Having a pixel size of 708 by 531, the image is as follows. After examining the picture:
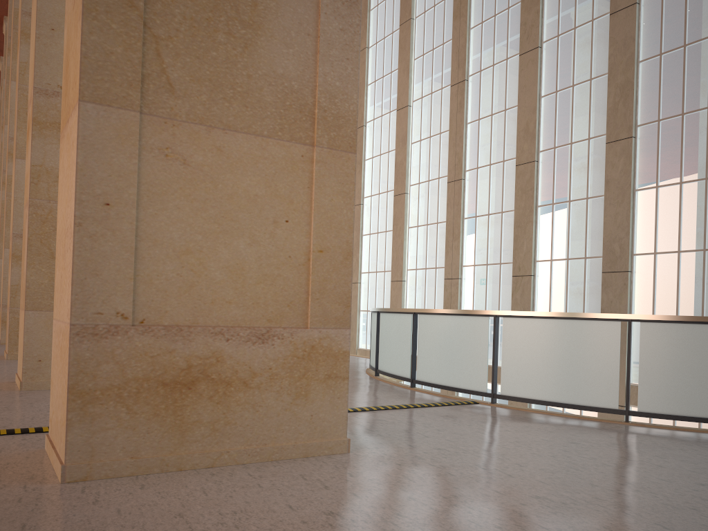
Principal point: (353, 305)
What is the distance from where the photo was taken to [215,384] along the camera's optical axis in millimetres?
6350

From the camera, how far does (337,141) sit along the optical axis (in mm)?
7091

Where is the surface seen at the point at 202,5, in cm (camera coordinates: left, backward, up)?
(155, -627, 308)

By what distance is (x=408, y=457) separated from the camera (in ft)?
23.2

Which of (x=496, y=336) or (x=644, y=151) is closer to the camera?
(x=496, y=336)

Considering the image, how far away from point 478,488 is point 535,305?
13.6 m

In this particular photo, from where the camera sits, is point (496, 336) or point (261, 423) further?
point (496, 336)

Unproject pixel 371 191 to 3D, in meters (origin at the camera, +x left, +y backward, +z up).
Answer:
(-0.77, -26.71, 5.00)

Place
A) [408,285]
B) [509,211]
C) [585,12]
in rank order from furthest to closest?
[408,285], [509,211], [585,12]

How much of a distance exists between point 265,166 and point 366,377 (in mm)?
9467

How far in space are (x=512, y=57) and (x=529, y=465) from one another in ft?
54.4

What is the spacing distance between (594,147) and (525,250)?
11.7 ft

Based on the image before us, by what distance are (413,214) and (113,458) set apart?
19.5m

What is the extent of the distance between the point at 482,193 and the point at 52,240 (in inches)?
549

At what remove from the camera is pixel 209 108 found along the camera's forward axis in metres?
6.32

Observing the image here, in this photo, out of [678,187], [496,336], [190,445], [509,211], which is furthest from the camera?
[509,211]

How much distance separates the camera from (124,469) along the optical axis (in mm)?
5860

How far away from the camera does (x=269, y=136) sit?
6.68 m

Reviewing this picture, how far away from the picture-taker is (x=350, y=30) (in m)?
7.17

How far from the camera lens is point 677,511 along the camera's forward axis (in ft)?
17.7

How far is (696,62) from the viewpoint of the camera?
48.1ft

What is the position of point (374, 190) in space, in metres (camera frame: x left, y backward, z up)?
(-0.89, -26.58, 5.00)

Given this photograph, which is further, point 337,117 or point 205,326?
point 337,117
